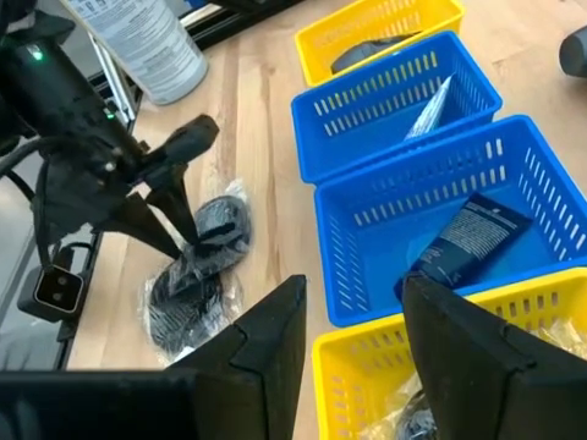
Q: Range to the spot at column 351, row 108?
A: Approximately 37.6cm.
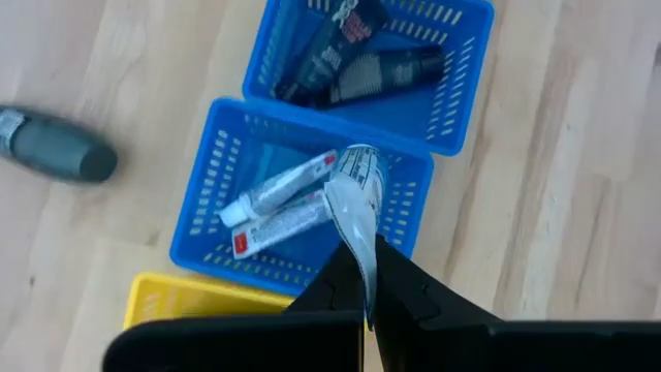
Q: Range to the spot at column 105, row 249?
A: Approximately 26.5cm.
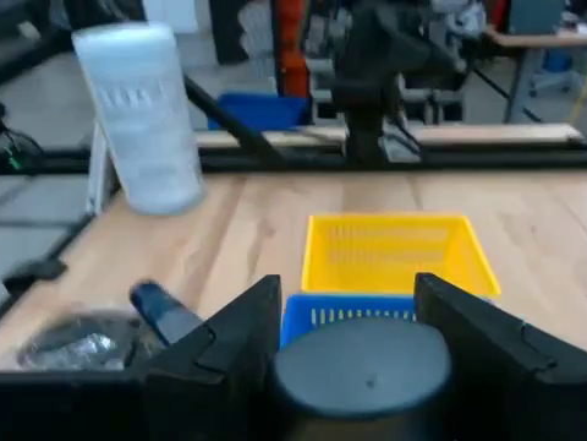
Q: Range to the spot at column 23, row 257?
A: Approximately 188.9cm.
